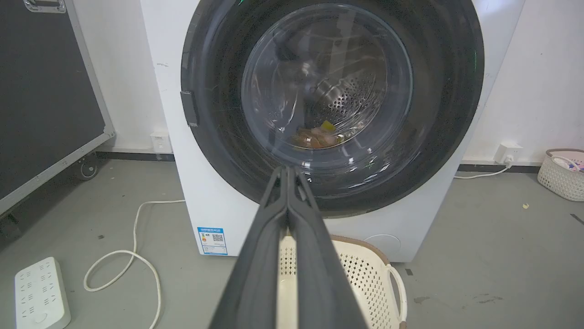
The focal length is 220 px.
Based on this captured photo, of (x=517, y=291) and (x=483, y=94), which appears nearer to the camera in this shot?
(x=483, y=94)

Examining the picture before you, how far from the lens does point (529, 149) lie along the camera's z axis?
103.5 centimetres

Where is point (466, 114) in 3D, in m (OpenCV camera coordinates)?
(0.290, -0.075, 0.361)

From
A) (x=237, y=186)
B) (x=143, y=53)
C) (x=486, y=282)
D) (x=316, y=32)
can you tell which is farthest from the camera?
(x=143, y=53)

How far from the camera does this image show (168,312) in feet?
1.735

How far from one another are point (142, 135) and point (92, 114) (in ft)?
0.679

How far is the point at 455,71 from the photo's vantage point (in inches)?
13.42

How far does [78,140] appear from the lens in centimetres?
86.9

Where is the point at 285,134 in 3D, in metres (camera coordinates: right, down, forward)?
(-0.012, -0.054, 0.478)

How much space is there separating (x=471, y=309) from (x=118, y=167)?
1.463m

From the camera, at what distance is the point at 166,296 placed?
56.4 centimetres

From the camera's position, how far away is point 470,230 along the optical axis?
776 mm

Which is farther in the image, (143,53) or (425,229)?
(143,53)

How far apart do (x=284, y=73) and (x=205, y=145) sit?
201 mm

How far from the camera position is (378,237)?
0.577m

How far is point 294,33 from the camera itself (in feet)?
1.209

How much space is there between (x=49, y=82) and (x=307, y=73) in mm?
945

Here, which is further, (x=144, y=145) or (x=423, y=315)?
(x=144, y=145)

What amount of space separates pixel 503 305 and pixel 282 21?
855 millimetres

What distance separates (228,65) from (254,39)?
0.199 ft

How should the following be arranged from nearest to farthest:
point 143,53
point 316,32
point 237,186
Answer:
point 316,32
point 237,186
point 143,53

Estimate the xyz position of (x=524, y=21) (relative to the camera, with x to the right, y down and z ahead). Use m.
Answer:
(0.866, -0.517, 0.762)

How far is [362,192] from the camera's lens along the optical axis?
0.458 metres
